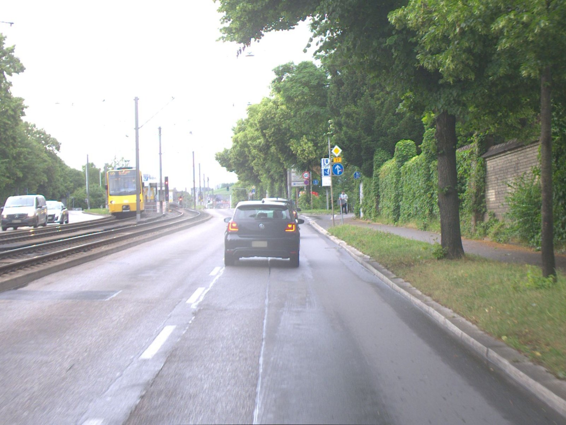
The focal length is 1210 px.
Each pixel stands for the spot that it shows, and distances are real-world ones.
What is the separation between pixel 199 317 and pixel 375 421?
6844mm

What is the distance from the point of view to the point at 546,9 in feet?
47.8

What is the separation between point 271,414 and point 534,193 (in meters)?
21.2

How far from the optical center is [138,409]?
850 cm

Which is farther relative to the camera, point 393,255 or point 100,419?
point 393,255

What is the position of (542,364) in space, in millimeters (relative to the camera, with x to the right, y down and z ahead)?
(2187, 1267, 10236)

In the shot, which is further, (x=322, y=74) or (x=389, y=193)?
(x=322, y=74)

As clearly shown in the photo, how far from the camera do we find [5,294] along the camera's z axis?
17.6 metres

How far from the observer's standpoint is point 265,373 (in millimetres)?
10255

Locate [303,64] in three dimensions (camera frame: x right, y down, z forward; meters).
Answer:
(1.25, -9.03, 74.31)

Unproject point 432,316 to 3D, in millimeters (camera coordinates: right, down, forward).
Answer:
(1844, 1270, 15019)

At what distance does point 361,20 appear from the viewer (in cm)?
2388

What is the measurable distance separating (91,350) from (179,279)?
9.30 metres

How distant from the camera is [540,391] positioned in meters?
9.28

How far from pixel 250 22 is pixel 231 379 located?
13644 millimetres

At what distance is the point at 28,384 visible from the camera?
9468 millimetres

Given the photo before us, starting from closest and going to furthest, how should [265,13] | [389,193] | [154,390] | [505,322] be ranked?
[154,390], [505,322], [265,13], [389,193]

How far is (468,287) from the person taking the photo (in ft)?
54.0

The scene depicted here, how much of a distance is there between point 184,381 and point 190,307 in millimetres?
5902

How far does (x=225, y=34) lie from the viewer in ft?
74.3

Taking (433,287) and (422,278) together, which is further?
(422,278)

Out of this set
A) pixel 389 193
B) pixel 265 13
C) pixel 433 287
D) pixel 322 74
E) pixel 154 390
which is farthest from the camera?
pixel 322 74

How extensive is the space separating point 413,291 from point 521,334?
6.90 m
